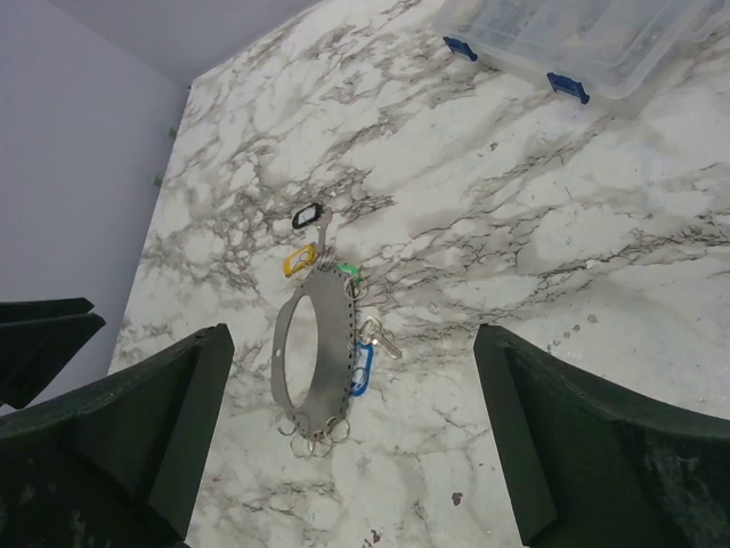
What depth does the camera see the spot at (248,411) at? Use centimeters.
Approximately 48.1 centimetres.
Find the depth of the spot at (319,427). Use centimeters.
40.7 centimetres from the camera.
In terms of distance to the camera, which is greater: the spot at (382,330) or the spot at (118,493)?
The spot at (382,330) is further.
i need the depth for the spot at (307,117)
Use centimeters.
56.5 centimetres from the camera.
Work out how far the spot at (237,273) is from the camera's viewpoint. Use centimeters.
56.7 centimetres from the camera.
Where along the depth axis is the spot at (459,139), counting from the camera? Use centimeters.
The spot at (459,139) sits about 40.0 centimetres away.
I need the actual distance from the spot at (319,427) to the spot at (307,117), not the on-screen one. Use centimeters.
Around 37.6 centimetres, point to point.
